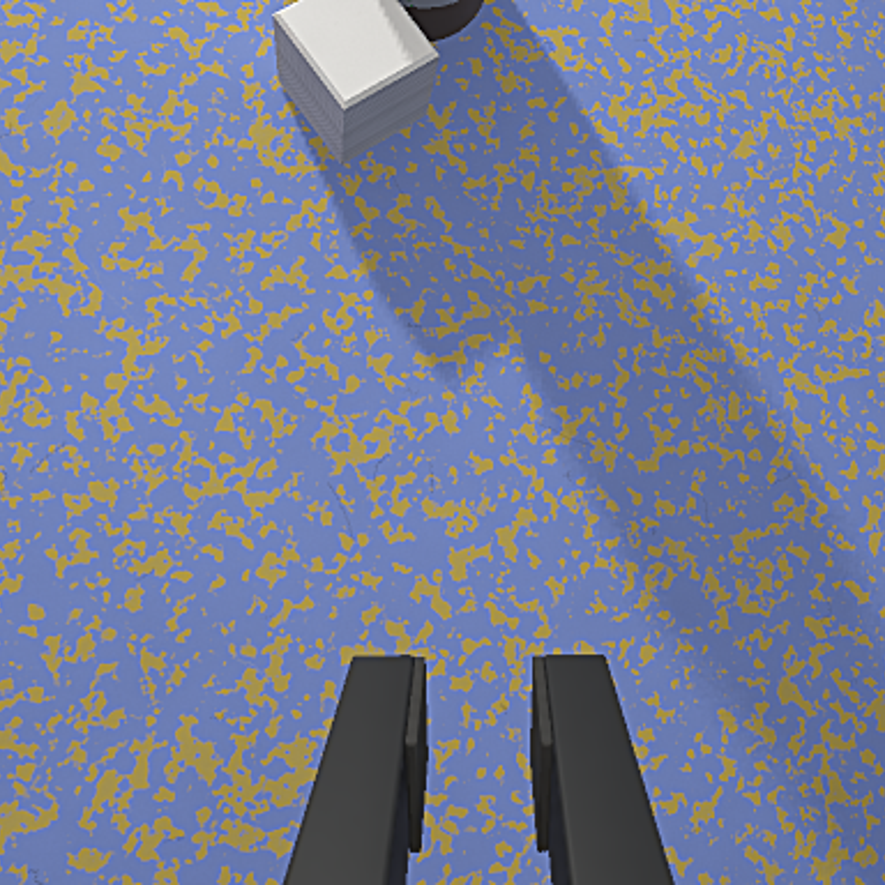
Q: gripper to the cube: go left or go right?
A: left
Q: What lateral offset do the fingertips have to make up to be aligned with the spot at column 528, row 441 (cm)? Leave out the unit. Use signs: + is left.
A: -1.3
Q: Current distance from fingertips to the spot at column 35, row 392 (cm)? Leave out the unit.
A: 14.9
Q: Which way, up or down in its own camera frame, should the end effector shift to point directly at the cube?
A: up
Q: Is the gripper going to be short of the cube even after moving 6 cm in the direction it points? (yes/no)
A: yes
